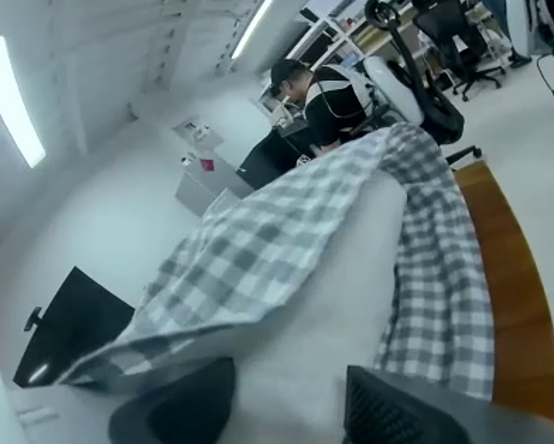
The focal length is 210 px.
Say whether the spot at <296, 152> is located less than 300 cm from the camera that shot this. Yes
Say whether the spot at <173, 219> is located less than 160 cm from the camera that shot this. No
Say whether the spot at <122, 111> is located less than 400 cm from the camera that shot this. Yes
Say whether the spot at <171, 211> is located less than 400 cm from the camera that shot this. Yes
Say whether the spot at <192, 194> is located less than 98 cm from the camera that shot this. No
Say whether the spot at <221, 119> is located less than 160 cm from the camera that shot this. No
